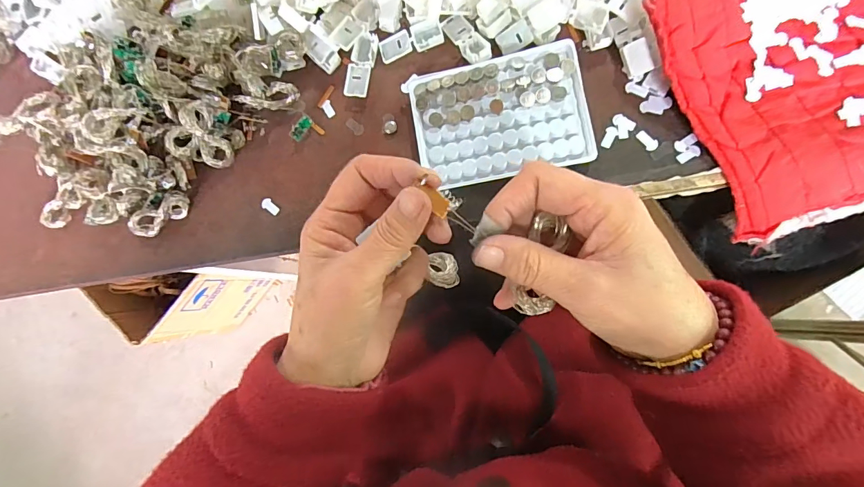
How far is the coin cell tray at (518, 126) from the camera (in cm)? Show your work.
Edge pixels: (415, 136), (585, 98)
Physical span ≈ 13.8 cm
Span in the image = √((585 − 415)² + (136 − 98)²) = 174 px
Focal length ≈ 430 px
Distance = focal length × physical span ÷ span in the image = 430 × 13.8 ÷ 174 = 34.1 cm
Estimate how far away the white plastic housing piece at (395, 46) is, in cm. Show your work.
Edge pixels: (380, 54), (410, 39)
Physical span ≈ 2.9 cm
Span in the image = √((410 − 380)² + (54 − 39)²) = 34 px
Distance = focal length × physical span ÷ span in the image = 430 × 2.9 ÷ 34 = 36.7 cm
